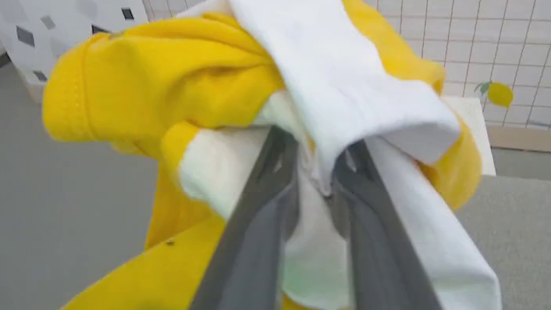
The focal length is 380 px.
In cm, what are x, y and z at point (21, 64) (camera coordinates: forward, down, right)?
(121.5, -29.0, -81.1)

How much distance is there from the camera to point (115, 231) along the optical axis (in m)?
0.922

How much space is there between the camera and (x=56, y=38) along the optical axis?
42.90 inches

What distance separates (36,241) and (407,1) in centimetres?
99.1

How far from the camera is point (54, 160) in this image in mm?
1137

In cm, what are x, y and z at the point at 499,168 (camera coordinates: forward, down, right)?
(87.9, 3.2, 52.9)

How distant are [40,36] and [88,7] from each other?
23.9cm

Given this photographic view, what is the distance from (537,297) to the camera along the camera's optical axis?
29.0 cm

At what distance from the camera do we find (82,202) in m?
1.003

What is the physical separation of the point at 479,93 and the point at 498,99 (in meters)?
0.044

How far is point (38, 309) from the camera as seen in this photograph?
809 mm

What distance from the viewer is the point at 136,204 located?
970mm

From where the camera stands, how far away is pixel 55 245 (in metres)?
0.918

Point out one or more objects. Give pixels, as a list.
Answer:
- T-shirt [152,71]
